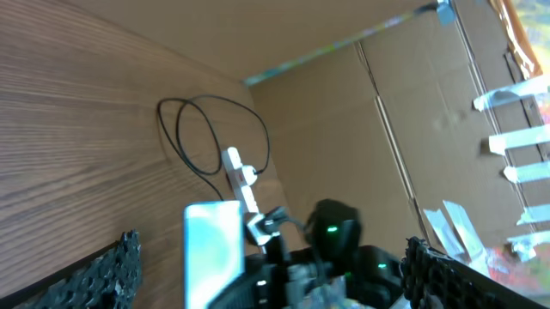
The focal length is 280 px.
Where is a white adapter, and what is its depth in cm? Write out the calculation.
Location: (241, 172)
Edges: (231, 184), (256, 175)
Size in pixels = sqrt((256 - 231)**2 + (184 - 175)**2) = 27 px
True size ~ 6.7 cm
Distance = focal length * true size / size in pixels = 280 * 6.7 / 27 = 69.5 cm
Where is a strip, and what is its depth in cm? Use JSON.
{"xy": [534, 136], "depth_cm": 86.4}
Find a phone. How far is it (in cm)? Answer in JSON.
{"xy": [212, 218], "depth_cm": 33.2}
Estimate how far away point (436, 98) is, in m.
0.93
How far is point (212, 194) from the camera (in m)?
0.61
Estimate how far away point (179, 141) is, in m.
0.56
